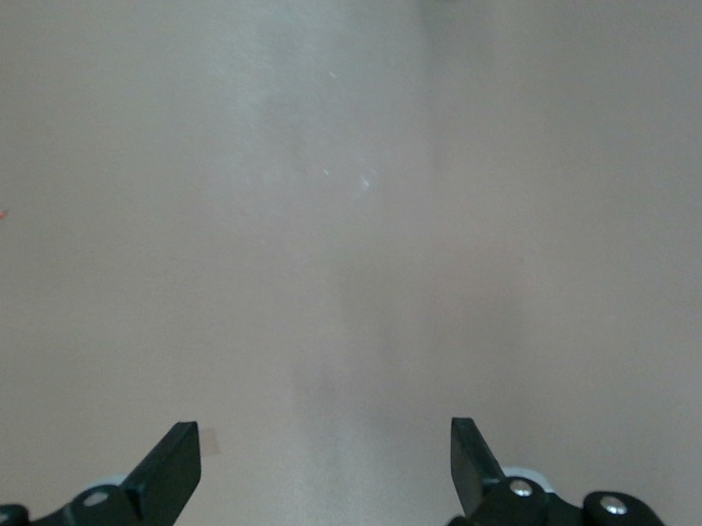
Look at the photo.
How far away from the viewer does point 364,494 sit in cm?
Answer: Approx. 34 centimetres.
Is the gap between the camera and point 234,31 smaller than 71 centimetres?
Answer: Yep.
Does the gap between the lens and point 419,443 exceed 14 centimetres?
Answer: Yep.
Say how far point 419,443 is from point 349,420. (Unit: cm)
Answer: Approx. 6 centimetres.
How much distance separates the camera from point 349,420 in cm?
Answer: Approx. 34 centimetres.
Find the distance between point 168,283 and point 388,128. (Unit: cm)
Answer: Approx. 21 centimetres.
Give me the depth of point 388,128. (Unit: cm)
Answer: Approx. 32 centimetres.
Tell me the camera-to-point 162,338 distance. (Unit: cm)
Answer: Approx. 33 centimetres.
